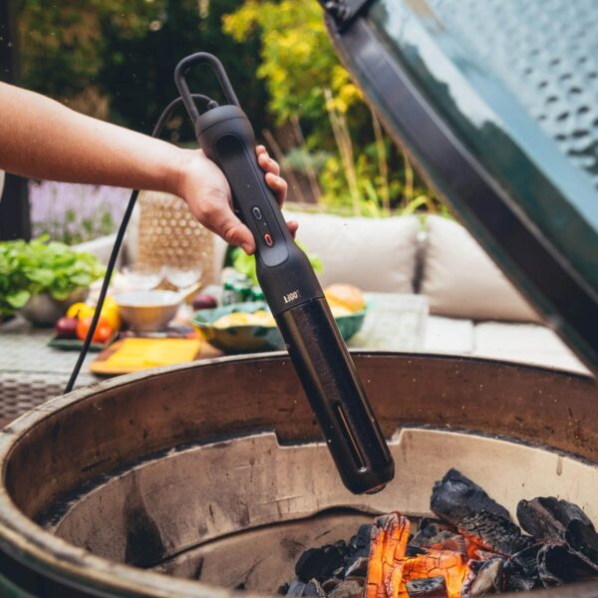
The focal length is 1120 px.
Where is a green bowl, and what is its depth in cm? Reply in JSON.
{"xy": [253, 331], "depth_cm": 194.3}
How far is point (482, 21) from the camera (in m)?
0.993
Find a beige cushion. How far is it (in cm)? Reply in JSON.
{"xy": [362, 249], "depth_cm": 299.6}
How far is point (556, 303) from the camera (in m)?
0.961
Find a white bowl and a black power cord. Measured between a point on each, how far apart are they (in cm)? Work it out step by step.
White bowl: at (148, 309), depth ≈ 212.8 cm
Black power cord: at (120, 240), depth ≈ 136.7 cm
Offset in the image plane ≈ 11.4 cm
Depth offset = 212.8 - 136.7 = 76.1 cm
Total distance = √(offset in the image plane² + depth offset²) = √(11.4² + 76.1²) = 76.9 cm
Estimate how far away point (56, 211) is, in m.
3.829
